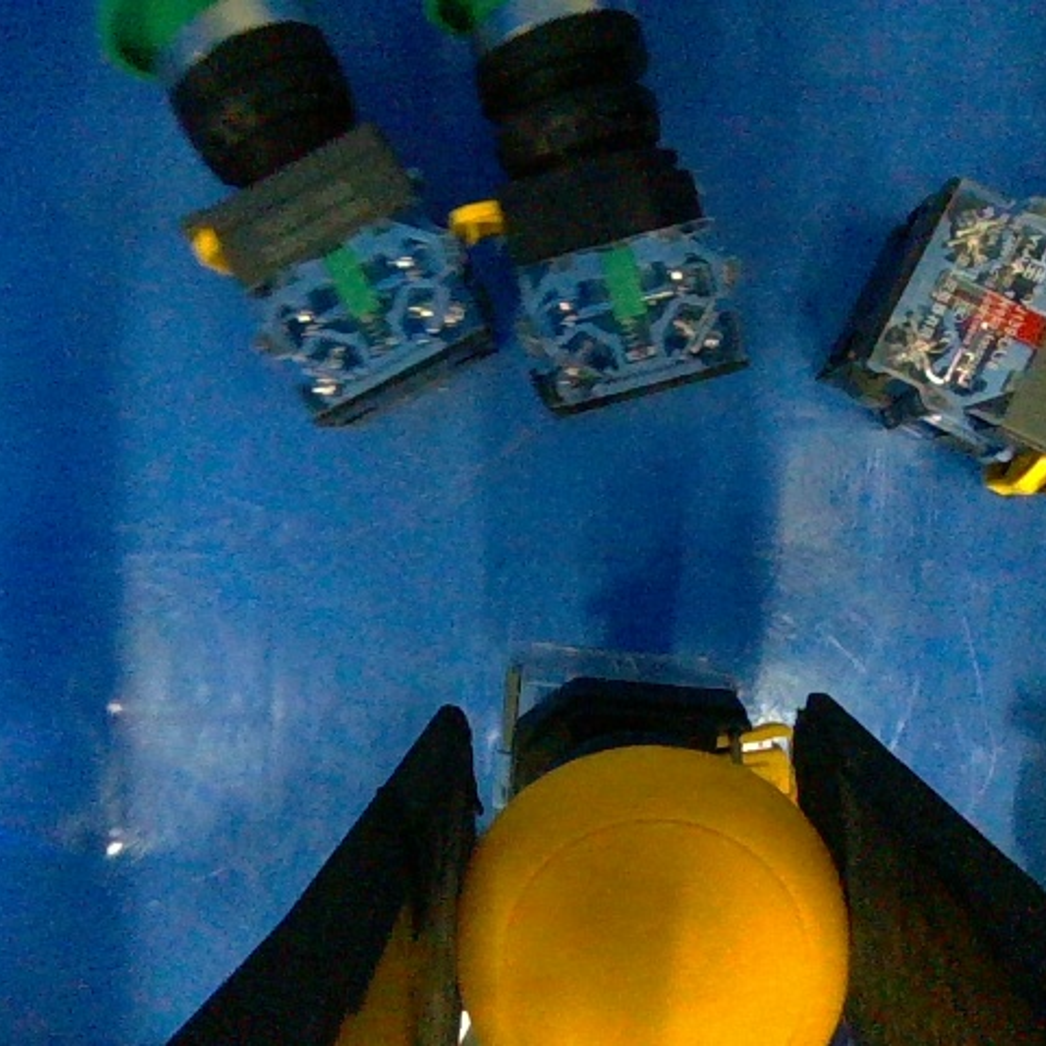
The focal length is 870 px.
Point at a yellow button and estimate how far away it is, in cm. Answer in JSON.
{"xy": [652, 927], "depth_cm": 7.9}
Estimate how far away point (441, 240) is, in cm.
14.1
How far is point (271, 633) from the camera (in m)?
0.17
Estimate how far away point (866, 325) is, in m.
0.15
